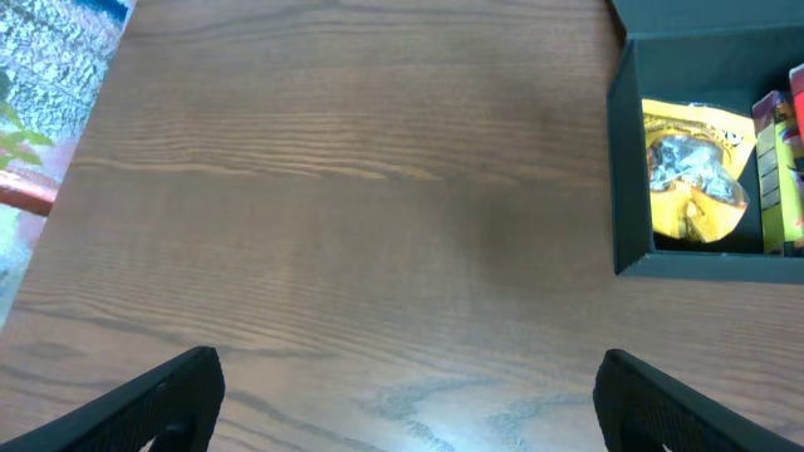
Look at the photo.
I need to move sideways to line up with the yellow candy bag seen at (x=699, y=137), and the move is 23 cm to the right.
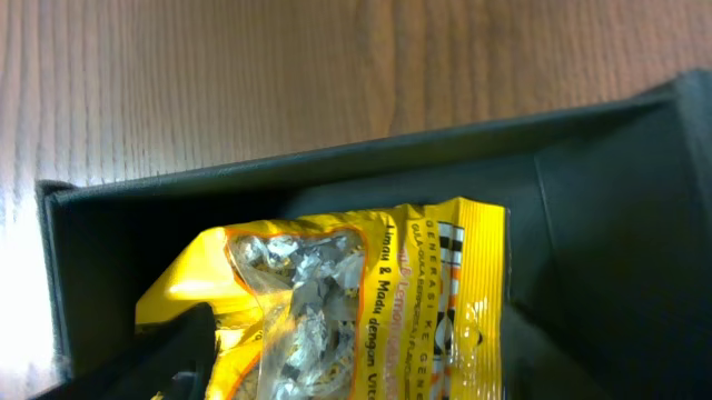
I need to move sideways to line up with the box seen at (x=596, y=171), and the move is 9 cm to the right.
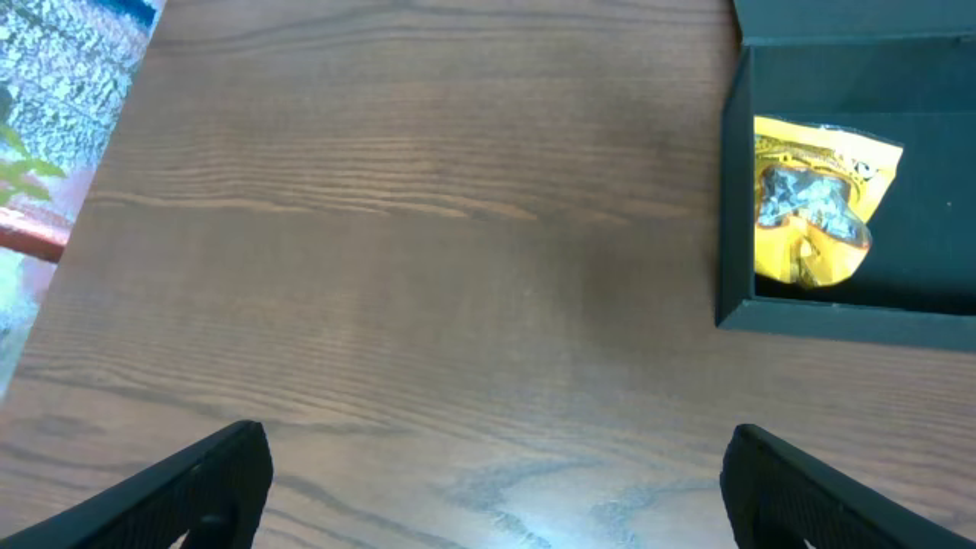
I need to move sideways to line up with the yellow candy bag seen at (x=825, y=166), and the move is 22 cm to the right.
